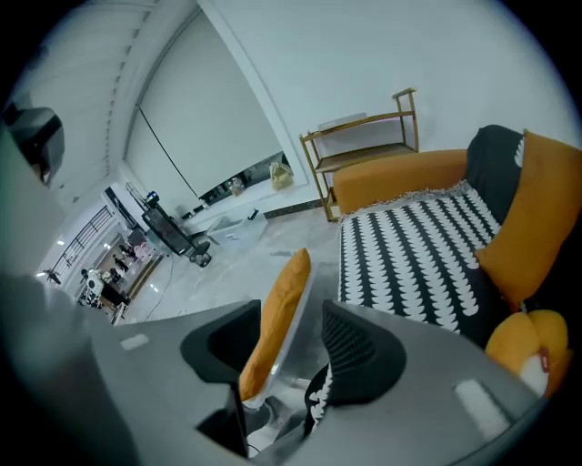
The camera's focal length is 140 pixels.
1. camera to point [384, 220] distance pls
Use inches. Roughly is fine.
17 in.
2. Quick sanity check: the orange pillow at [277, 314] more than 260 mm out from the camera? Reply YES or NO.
YES.
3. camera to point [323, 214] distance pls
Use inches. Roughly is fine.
51 in.
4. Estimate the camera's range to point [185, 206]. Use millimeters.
2303 mm.
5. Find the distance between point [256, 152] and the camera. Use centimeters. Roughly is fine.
133 cm.
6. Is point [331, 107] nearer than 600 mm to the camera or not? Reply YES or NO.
NO.
